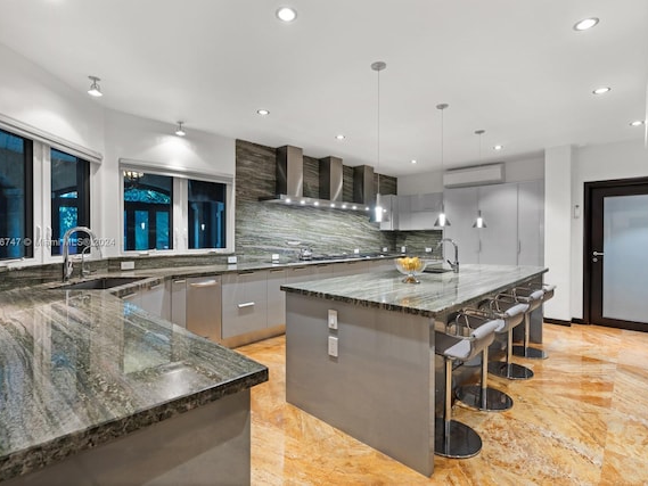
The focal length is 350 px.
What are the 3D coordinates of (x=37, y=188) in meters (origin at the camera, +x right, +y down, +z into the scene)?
(-2.25, -0.43, 2.81)

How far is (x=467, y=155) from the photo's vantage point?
5.41 metres

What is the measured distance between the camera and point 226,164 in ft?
14.8

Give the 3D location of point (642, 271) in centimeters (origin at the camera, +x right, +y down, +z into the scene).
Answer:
(421, 38, 449)

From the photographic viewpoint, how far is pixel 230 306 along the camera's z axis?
3.85 meters

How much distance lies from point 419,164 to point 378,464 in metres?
5.12

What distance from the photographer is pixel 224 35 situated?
232 centimetres

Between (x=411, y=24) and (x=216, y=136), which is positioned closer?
(x=411, y=24)

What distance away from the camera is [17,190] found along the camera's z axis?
8.79 ft

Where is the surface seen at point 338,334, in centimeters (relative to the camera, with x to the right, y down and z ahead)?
(10, 58, 222)

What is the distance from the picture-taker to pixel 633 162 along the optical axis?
178 inches

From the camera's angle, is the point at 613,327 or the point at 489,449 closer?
the point at 489,449

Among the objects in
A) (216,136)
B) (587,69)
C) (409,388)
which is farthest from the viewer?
(216,136)

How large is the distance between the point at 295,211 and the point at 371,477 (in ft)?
13.3

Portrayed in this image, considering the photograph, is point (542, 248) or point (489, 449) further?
point (542, 248)

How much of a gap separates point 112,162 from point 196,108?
3.36 ft

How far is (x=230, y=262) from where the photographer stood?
4414 millimetres

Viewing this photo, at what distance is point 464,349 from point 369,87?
7.43ft

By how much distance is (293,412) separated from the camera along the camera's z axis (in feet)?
8.08

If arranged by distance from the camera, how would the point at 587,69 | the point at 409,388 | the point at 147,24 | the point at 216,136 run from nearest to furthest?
the point at 409,388 < the point at 147,24 < the point at 587,69 < the point at 216,136

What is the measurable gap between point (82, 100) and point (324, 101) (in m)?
2.19

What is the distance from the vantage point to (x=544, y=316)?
4995 mm

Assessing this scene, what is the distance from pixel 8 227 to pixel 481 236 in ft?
18.9
